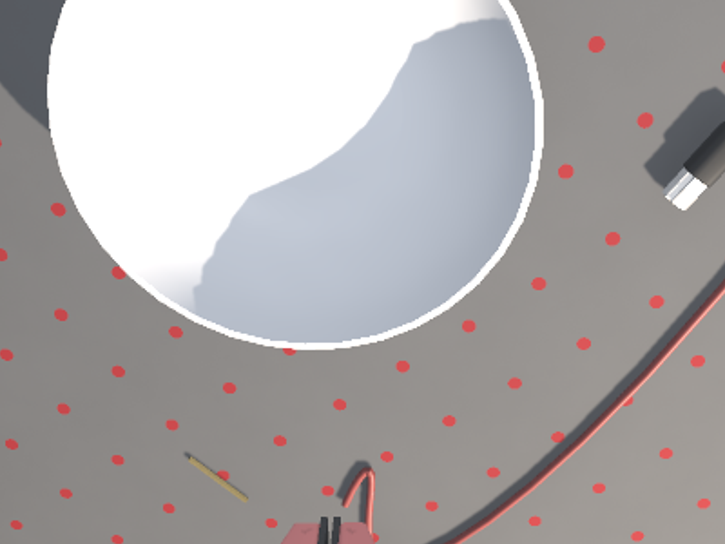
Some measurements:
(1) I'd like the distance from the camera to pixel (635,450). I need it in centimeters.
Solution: 42.6
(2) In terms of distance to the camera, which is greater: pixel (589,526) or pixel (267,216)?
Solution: pixel (589,526)
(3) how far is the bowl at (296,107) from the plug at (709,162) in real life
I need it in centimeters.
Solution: 18.5
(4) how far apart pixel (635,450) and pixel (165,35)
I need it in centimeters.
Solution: 31.5
